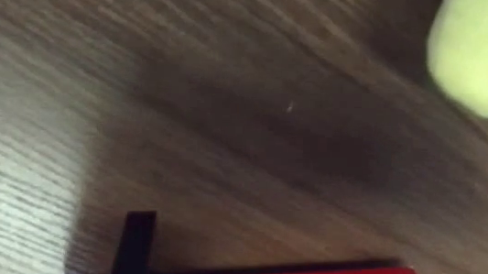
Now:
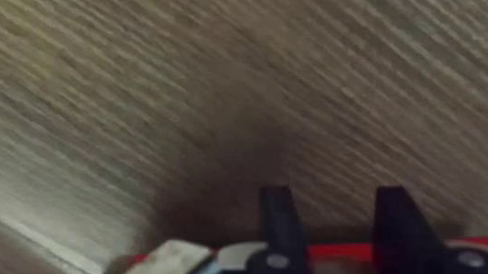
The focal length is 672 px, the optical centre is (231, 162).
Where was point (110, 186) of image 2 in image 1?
out of view
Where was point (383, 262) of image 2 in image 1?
on the gripper
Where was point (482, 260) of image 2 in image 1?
on the gripper
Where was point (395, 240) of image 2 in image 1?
on the gripper
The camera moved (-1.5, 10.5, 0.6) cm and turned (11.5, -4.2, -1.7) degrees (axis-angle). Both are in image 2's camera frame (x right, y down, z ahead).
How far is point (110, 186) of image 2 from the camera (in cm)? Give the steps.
Match in image 1: out of view, so can't triangulate
Estimated depth ≈ 22.0 cm
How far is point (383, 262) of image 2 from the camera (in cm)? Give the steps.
Match in image 1: it moves with the camera, so can't triangulate
Estimated depth ≈ 15.7 cm
